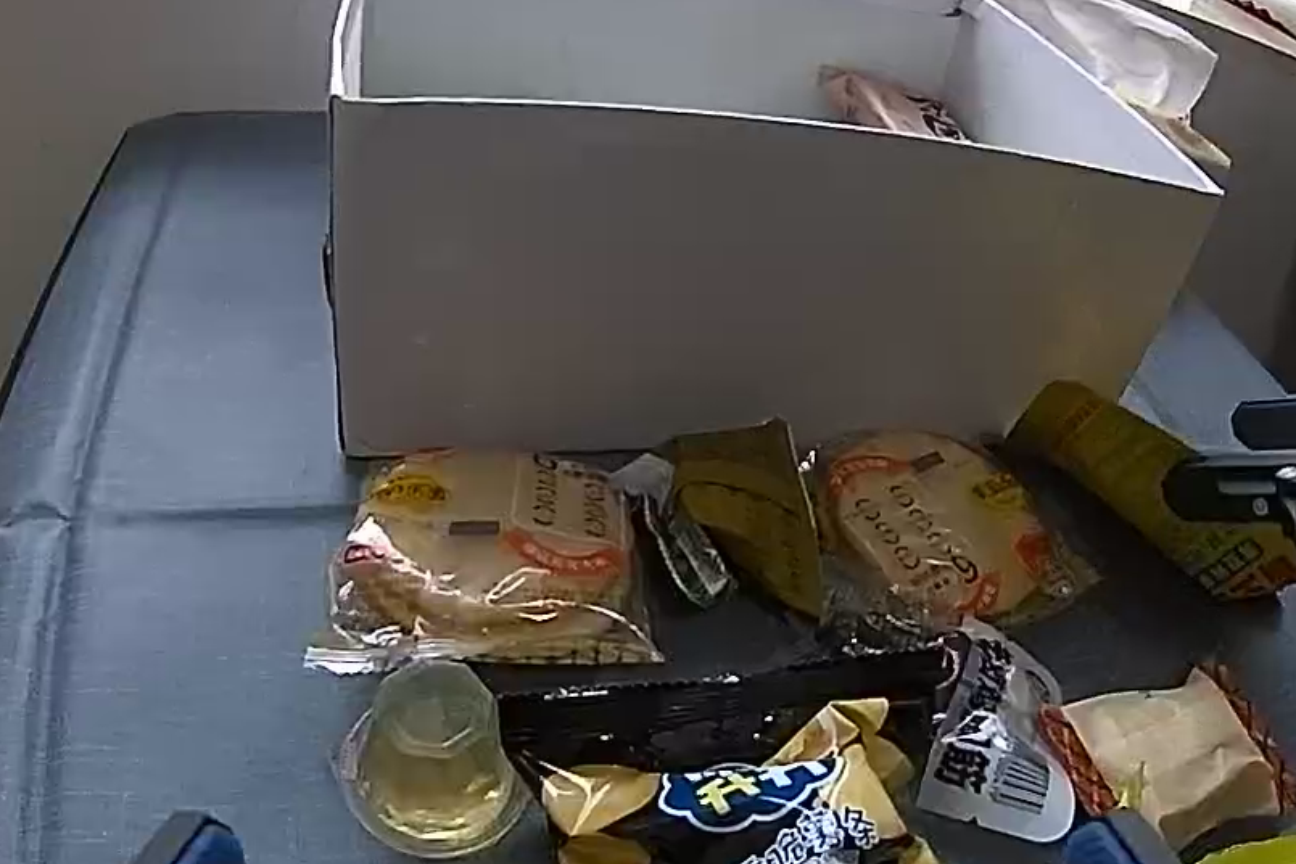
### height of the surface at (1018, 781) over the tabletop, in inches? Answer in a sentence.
Relative to the tabletop, the height of the surface at (1018, 781) is 0.8 inches.

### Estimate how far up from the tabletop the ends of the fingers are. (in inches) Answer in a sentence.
The tool tip's height over the tabletop is 4.0 inches.

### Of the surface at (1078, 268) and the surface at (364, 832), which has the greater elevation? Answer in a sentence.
The one that's higher is the surface at (1078, 268).

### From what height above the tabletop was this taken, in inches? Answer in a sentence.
The lens's height over the tabletop is 8.6 inches.

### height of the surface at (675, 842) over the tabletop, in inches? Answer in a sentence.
Relative to the tabletop, the height of the surface at (675, 842) is 1.2 inches.

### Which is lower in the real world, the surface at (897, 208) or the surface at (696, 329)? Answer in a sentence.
Of the surface at (897, 208) and the surface at (696, 329), the surface at (696, 329) is lower.

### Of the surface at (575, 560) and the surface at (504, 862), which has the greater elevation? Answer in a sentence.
The one that's higher is the surface at (575, 560).

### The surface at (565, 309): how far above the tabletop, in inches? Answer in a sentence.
The surface at (565, 309) is 2.3 inches above the tabletop.

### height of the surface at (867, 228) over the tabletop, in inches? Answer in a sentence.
Relative to the tabletop, the height of the surface at (867, 228) is 3.5 inches.

